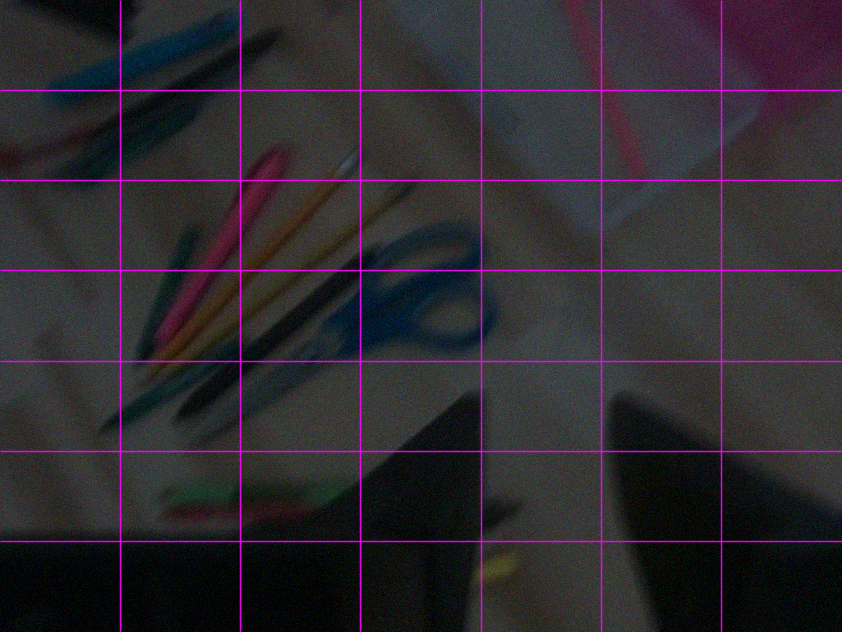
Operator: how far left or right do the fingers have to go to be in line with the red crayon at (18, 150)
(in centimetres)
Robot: 32.2 cm left, more or less.
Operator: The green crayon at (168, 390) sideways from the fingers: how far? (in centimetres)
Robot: 19.3 cm left, approximately.
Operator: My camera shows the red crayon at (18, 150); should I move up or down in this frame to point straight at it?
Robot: Up in the wrist-cam view.
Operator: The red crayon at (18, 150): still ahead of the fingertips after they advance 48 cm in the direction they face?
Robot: No.
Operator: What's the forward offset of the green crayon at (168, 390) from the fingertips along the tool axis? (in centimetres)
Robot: Looks like 18.6 cm.
